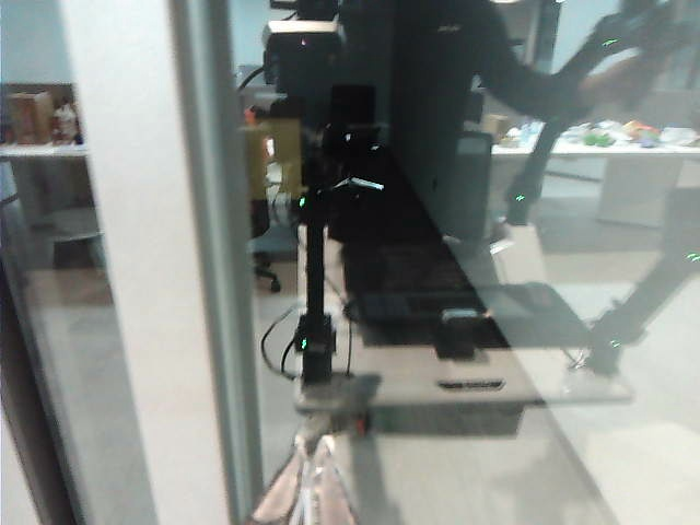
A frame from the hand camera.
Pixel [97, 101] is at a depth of 7 in.
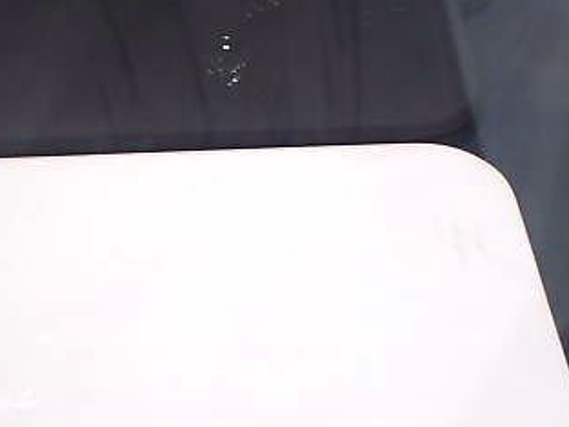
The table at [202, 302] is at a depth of 17 in.
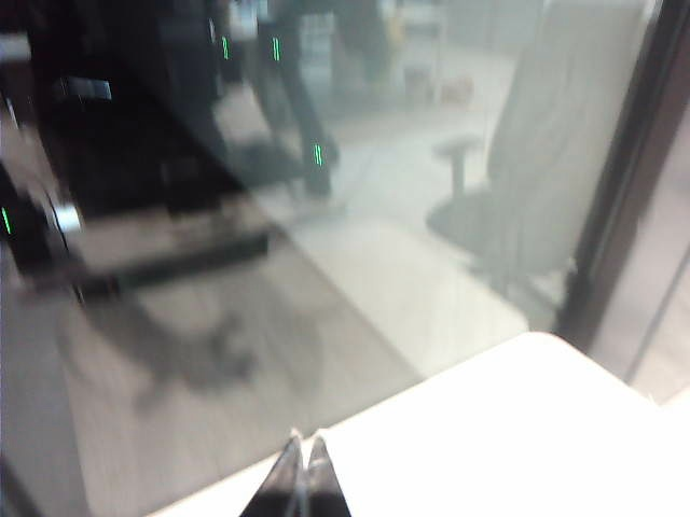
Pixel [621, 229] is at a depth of 32 in.
